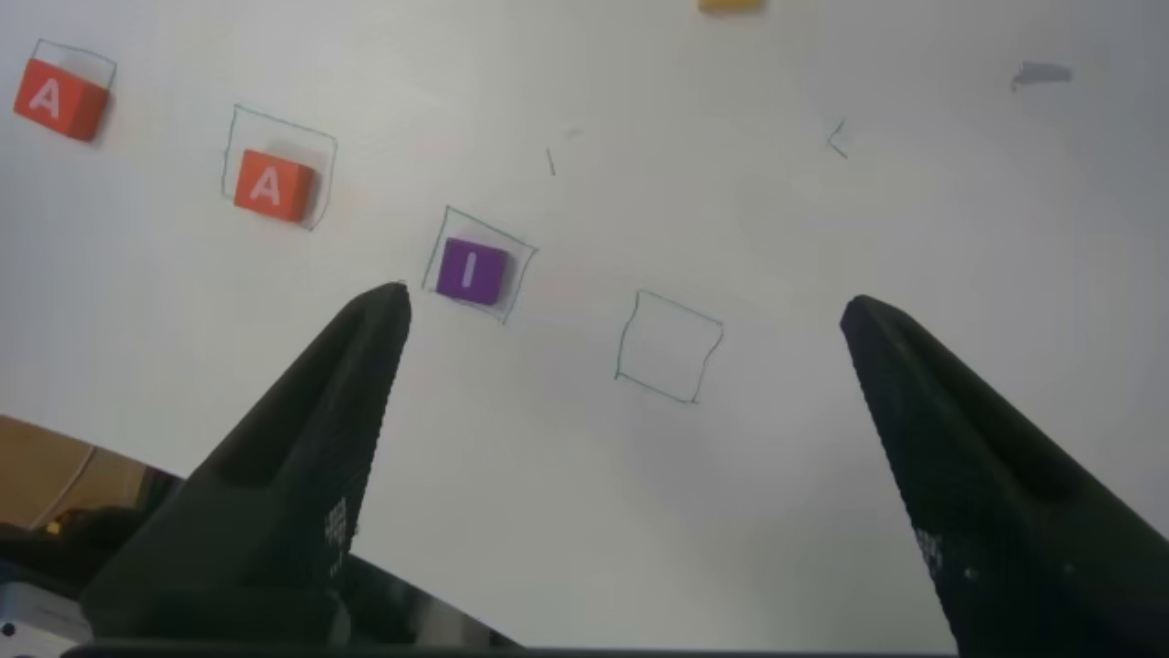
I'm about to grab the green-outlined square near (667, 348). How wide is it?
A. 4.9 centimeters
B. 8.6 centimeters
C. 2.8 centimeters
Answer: A
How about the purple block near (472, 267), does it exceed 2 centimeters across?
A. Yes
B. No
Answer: A
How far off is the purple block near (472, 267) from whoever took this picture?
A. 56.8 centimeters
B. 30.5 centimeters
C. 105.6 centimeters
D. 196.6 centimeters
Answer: B
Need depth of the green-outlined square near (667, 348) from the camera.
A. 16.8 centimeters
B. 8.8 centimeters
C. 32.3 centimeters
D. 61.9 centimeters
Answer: C
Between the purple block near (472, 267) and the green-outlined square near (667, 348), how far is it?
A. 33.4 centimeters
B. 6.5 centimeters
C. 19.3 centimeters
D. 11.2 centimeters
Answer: D
